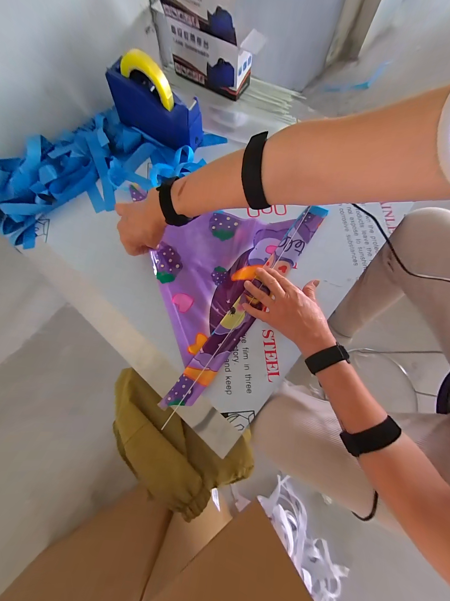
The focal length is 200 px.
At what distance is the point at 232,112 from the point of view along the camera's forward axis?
21.24 inches

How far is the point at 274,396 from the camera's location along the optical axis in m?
0.370

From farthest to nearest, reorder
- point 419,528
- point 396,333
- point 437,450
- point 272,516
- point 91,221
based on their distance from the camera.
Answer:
point 396,333
point 272,516
point 91,221
point 437,450
point 419,528

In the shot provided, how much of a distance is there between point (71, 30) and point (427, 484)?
1118 mm

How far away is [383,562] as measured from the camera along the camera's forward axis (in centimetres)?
65.6

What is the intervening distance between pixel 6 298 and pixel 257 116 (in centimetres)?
102.6

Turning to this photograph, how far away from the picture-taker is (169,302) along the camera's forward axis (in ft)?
1.330

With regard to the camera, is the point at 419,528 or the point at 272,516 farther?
the point at 272,516

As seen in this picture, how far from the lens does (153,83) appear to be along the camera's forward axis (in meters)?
0.413

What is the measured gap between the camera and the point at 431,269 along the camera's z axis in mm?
396

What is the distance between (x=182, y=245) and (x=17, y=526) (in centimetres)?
115.5

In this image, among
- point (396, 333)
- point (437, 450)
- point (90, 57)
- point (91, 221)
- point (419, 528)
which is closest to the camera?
point (419, 528)

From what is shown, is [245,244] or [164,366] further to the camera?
[245,244]

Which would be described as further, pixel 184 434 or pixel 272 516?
pixel 272 516

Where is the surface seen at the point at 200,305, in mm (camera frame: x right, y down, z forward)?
(-51, 10, 409)

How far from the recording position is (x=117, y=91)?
437mm

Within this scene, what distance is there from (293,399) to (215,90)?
2.634 feet

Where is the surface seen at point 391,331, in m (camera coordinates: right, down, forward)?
(0.671, 0.125, 0.800)

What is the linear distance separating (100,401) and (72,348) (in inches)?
10.38

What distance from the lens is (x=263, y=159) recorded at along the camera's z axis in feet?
0.671

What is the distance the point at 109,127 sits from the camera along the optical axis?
0.494 m

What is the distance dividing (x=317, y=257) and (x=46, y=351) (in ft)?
3.442

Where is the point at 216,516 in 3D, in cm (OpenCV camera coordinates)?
(-2.7, 66.6, 61.3)
